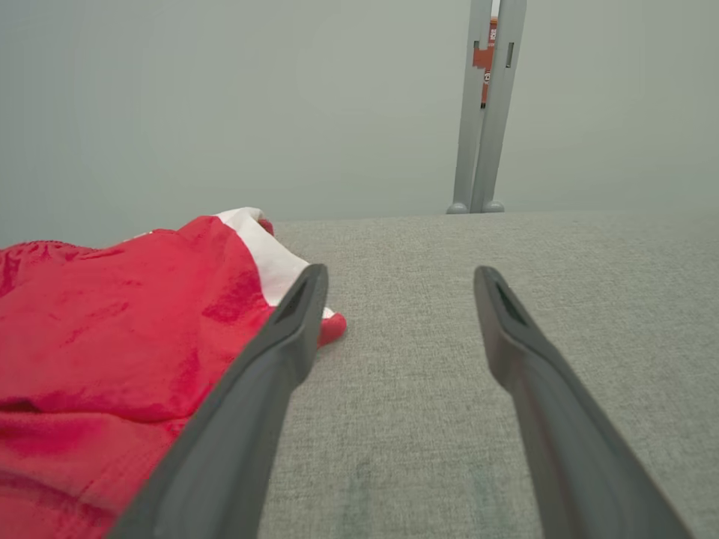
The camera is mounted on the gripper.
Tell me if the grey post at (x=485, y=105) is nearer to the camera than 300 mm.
No.
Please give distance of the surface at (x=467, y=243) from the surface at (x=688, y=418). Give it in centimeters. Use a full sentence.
The vector from the surface at (x=467, y=243) to the surface at (x=688, y=418) has a length of 17.7 cm.
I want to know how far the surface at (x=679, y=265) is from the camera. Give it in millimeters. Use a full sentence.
Relative to the camera, the surface at (x=679, y=265) sits at a depth of 249 mm.
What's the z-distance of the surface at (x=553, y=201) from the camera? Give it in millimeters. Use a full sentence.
In this image, the depth of the surface at (x=553, y=201) is roughly 650 mm.
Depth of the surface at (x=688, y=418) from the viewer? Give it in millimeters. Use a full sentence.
The distance between the lens and the surface at (x=688, y=418) is 155 mm.
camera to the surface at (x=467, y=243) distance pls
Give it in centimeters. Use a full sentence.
In camera coordinates, the surface at (x=467, y=243) has a depth of 29.3 cm.
